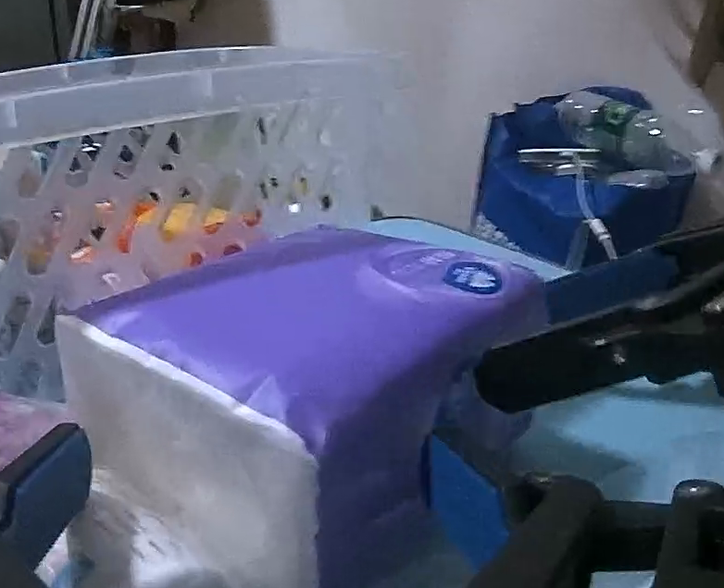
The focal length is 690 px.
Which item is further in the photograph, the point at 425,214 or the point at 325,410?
the point at 425,214

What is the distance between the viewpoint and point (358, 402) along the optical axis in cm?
13.9

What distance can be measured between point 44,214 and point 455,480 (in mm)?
152

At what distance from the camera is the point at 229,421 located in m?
0.138

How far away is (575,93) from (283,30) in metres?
0.663

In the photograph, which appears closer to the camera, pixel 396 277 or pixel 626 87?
pixel 396 277

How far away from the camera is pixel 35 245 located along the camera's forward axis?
0.203 meters

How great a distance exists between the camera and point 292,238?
247 millimetres

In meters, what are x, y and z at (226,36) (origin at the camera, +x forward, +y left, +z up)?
(1.389, 0.280, 0.556)

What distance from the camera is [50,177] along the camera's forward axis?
0.642ft

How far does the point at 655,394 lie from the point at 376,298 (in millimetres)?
157

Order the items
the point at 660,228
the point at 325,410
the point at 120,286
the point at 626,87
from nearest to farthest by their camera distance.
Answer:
1. the point at 325,410
2. the point at 120,286
3. the point at 660,228
4. the point at 626,87

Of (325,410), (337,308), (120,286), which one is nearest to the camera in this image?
(325,410)

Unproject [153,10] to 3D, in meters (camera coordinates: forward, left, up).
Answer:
(1.390, 0.449, 0.635)

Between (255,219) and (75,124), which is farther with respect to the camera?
(255,219)

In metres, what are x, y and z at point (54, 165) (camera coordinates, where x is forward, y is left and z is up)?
(0.194, 0.094, 0.040)

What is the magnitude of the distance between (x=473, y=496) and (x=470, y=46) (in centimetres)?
88.9

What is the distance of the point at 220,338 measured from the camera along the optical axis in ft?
0.520

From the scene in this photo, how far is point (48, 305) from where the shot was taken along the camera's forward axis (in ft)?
0.706

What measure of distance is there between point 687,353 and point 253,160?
15.9cm

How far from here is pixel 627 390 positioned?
276 millimetres

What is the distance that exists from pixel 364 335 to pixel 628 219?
541 millimetres

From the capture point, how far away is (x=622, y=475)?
0.225 metres
